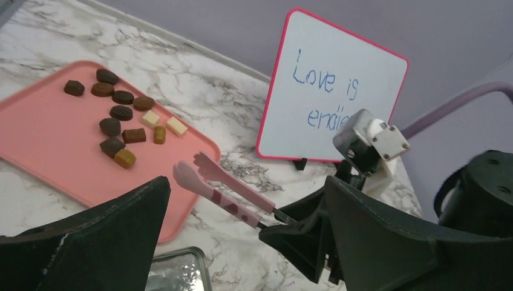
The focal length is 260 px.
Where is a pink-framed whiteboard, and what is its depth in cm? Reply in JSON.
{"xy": [339, 75], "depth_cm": 58.8}
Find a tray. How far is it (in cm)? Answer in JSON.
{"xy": [52, 136], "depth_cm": 38.1}
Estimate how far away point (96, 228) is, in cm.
8.1
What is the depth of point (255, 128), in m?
0.62
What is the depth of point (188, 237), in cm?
41.3
